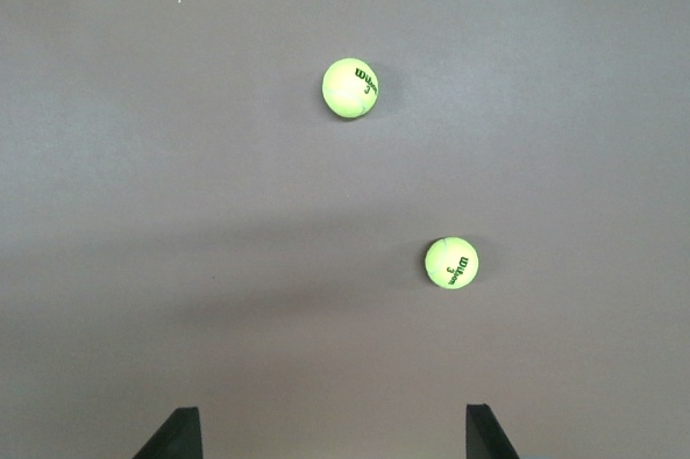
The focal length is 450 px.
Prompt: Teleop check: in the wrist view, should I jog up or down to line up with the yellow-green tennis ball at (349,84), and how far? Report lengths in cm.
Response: 20.8 up

